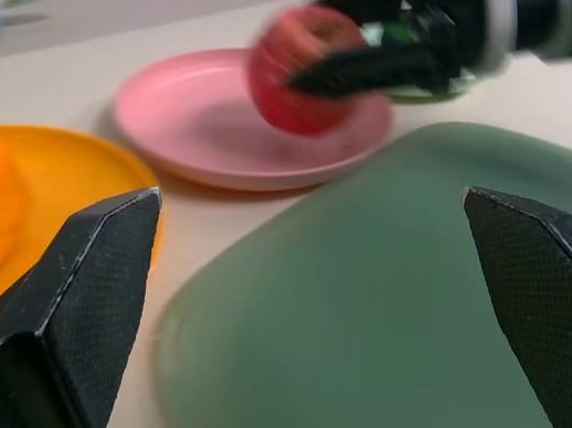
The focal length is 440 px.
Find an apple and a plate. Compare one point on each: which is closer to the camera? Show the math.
Apple: pixel (306, 33), depth ≈ 23.8 cm
Plate: pixel (186, 108), depth ≈ 32.8 cm
Depths: 23.8 < 32.8
Closer: apple
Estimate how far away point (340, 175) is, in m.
0.27
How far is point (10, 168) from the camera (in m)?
0.20
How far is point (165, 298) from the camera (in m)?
0.19
